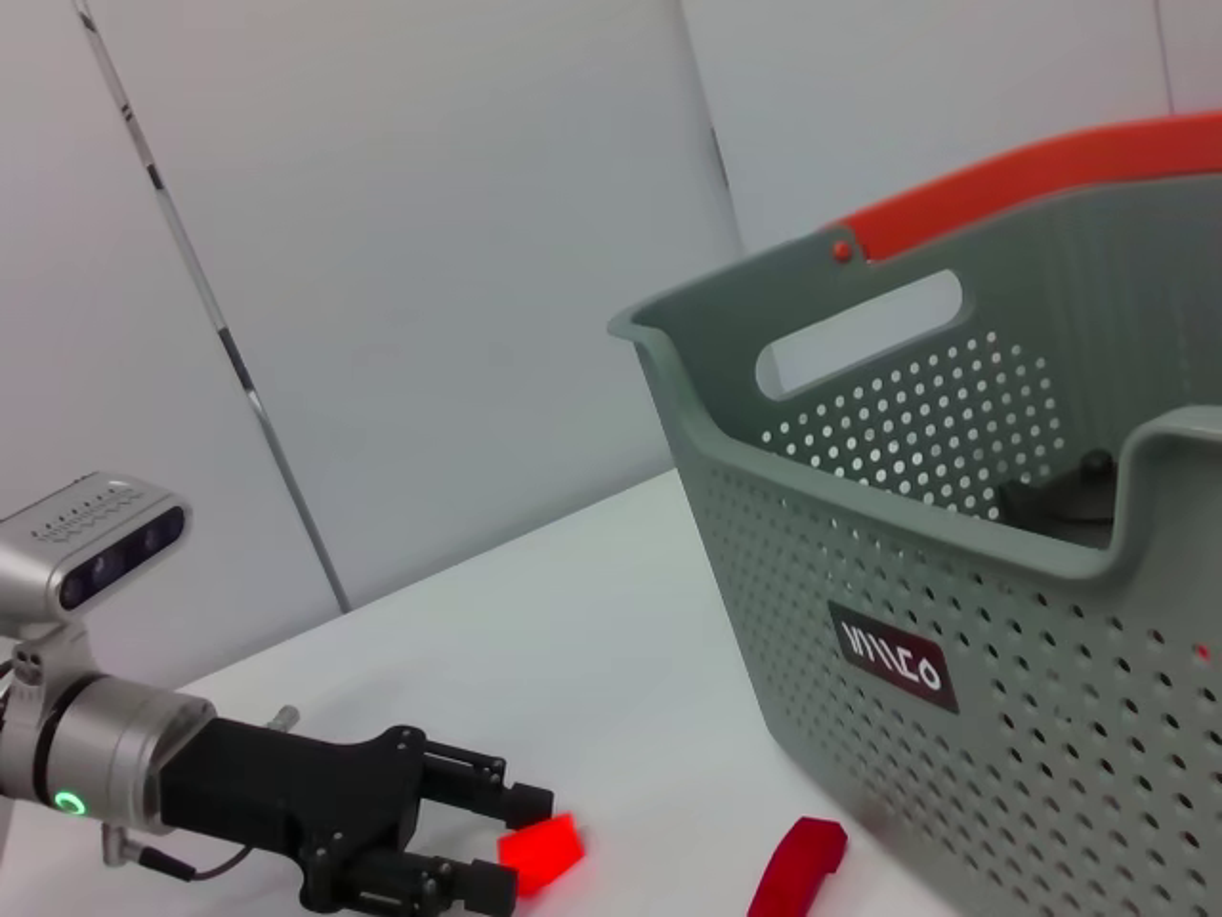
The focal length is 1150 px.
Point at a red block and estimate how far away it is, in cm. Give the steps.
Pixel: (545, 849)
Opposite edges: (512, 867), (579, 841)
Size in the image = sqrt((579 - 512)^2 + (867 - 841)^2) = 72 px
True size ≈ 2.9 cm
Distance = focal length * true size / size in the image = 1150 * 2.9 / 72 = 46.3 cm
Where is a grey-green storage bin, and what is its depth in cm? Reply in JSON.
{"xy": [1020, 725], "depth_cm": 29.4}
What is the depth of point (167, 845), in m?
0.598
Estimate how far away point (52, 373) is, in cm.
76.1
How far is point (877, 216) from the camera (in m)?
0.517
